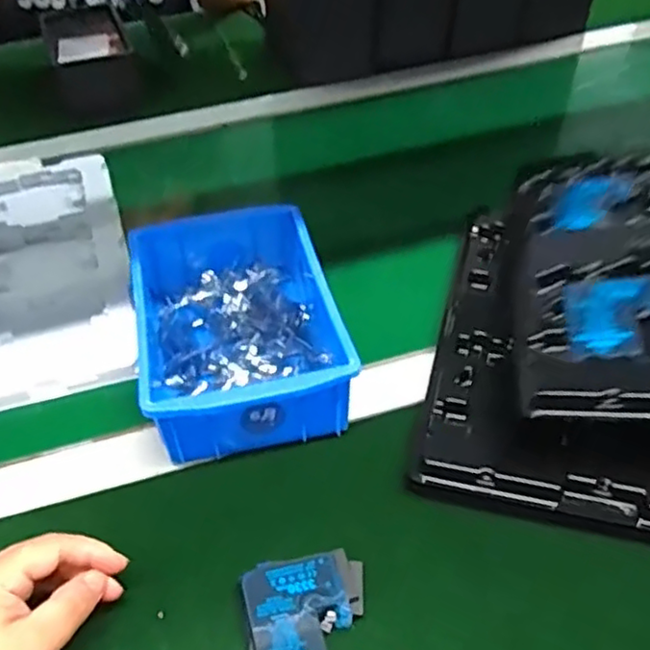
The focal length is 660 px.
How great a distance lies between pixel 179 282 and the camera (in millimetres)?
543

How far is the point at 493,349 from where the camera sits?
47.6 centimetres

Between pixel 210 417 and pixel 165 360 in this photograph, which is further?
pixel 165 360

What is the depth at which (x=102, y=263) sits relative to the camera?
57.3cm

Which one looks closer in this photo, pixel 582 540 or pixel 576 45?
pixel 582 540

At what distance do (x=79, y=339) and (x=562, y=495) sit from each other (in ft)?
1.196

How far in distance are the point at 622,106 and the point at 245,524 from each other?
694 mm

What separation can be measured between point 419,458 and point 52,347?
297 millimetres

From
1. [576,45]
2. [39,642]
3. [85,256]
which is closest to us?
[39,642]

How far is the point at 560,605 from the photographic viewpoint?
13.55 inches

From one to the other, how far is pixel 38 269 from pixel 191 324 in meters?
0.171

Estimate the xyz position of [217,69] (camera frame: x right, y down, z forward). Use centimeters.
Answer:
(-13.4, -30.2, 86.6)

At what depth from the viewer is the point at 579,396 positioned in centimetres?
35.3

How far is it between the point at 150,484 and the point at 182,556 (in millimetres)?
60

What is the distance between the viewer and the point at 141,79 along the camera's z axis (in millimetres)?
784

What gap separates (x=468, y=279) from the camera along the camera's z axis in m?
0.530

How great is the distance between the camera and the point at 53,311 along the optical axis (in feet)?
1.769

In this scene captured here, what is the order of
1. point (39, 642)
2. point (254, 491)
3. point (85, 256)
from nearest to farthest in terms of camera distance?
1. point (39, 642)
2. point (254, 491)
3. point (85, 256)

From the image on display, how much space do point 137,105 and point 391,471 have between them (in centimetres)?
57.4

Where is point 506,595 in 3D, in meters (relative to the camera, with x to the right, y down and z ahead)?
(0.100, 0.150, 0.350)

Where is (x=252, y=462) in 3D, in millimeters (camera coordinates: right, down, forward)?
(-48, 92, 424)

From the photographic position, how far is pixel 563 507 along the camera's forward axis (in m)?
0.386

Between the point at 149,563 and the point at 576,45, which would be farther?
the point at 576,45
